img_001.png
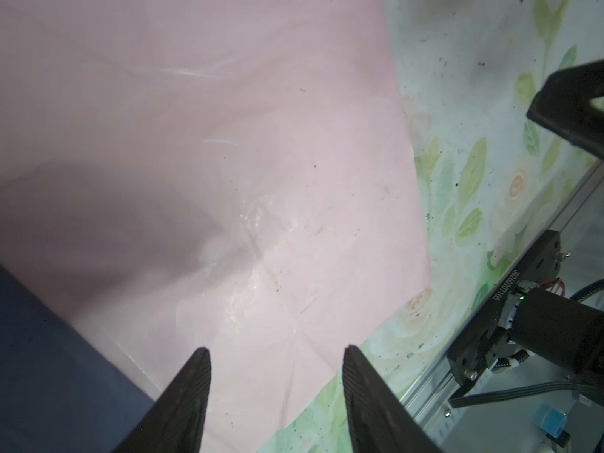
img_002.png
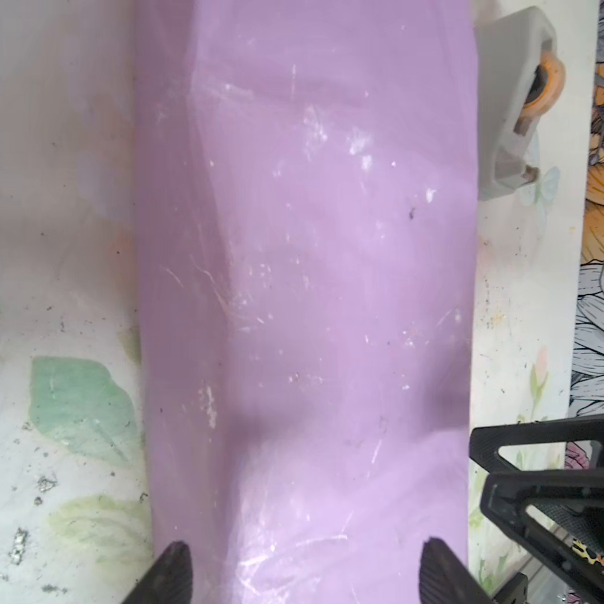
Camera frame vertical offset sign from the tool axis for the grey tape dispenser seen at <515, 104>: up
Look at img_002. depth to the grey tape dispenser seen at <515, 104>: 0.294 metres
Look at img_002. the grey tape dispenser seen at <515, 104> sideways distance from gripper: right by 0.158 metres
